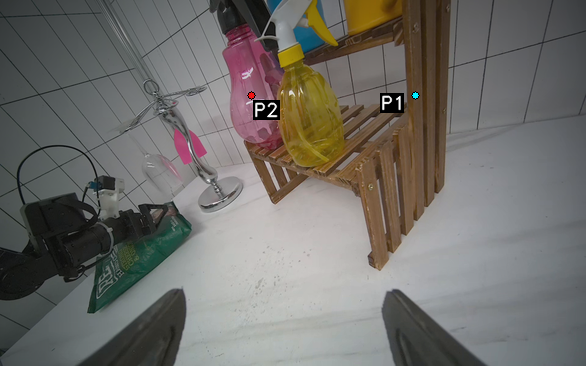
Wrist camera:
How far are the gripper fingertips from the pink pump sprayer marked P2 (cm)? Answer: Roughly 33.0 centimetres
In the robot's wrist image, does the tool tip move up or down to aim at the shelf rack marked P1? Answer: Up
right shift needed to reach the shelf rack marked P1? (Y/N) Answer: Y
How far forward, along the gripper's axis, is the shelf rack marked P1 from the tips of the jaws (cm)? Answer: Roughly 20.3 centimetres
